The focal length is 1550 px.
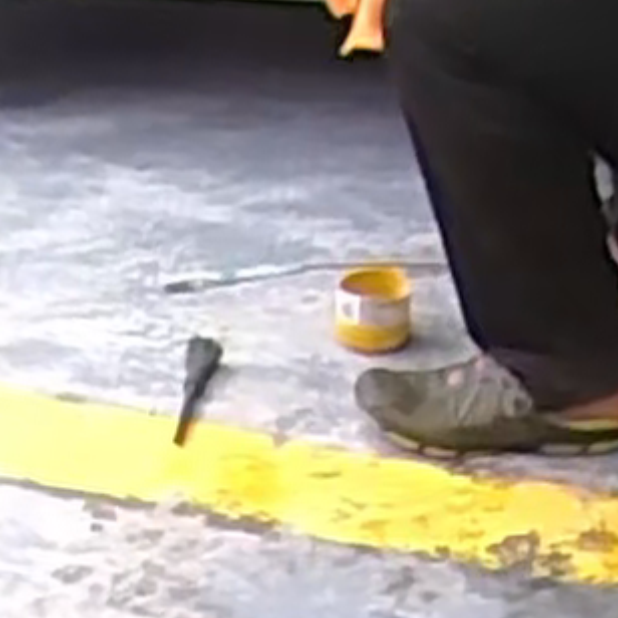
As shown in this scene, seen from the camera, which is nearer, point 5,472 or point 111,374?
point 5,472

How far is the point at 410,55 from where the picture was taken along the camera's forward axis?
135.7 centimetres

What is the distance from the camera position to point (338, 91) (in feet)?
8.247

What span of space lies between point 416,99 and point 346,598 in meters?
0.445

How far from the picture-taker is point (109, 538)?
1442 mm

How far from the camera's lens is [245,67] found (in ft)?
8.363

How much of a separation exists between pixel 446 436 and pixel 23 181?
905mm

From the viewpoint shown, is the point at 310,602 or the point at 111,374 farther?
the point at 111,374

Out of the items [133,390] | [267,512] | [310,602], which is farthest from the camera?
[133,390]

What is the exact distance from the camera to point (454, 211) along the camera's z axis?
4.816 ft

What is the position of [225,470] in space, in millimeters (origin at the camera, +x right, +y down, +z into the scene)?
(-83, 161, 1536)

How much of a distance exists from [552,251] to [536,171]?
0.284ft

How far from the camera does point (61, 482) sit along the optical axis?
1.513m

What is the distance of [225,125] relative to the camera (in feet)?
7.803

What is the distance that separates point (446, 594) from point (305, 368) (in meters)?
0.421

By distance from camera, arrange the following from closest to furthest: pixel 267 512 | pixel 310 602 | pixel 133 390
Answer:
pixel 310 602
pixel 267 512
pixel 133 390

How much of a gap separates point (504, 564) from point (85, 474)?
1.378 feet

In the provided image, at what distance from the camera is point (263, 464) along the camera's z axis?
1.557 meters

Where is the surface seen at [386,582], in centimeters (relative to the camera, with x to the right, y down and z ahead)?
(6.9, 24.4, 137.7)

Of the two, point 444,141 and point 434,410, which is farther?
point 434,410

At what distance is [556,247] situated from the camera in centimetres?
152.0

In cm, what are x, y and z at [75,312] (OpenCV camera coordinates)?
(-27.6, 0.3, 181.8)

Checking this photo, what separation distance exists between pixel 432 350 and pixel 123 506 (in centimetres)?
50.3
